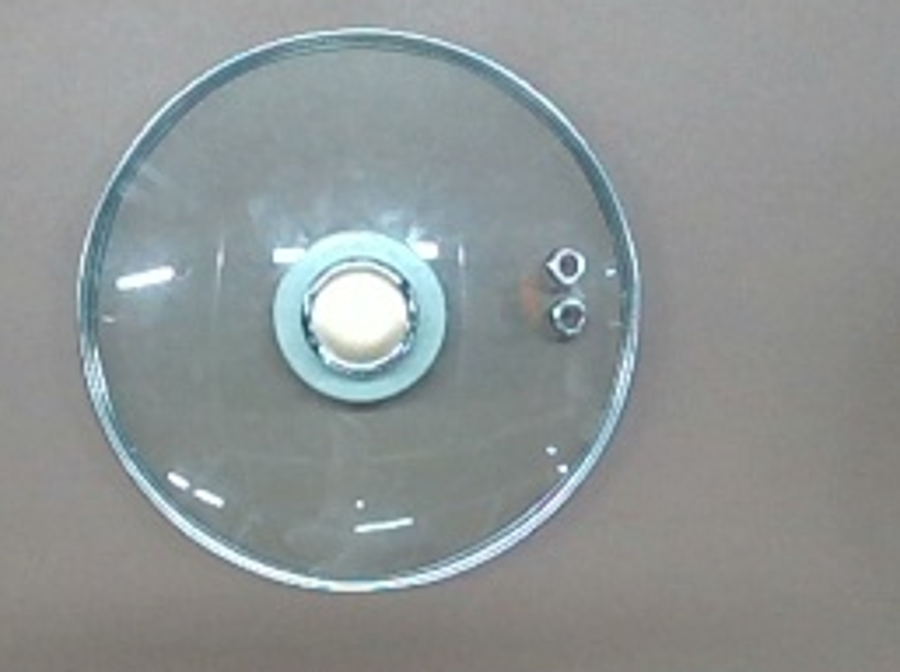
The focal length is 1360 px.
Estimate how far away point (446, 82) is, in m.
0.58
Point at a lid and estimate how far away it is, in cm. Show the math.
Position in the image: (362, 267)
Endpoints: (358, 29), (358, 589)
Size in pixels = 589 - 29 = 560 px
True size ≈ 24.1 cm
Depth = focal length * true size / size in pixels = 1360 * 24.1 / 560 = 58.5 cm
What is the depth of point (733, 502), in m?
0.59
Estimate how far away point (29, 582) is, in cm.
59.9
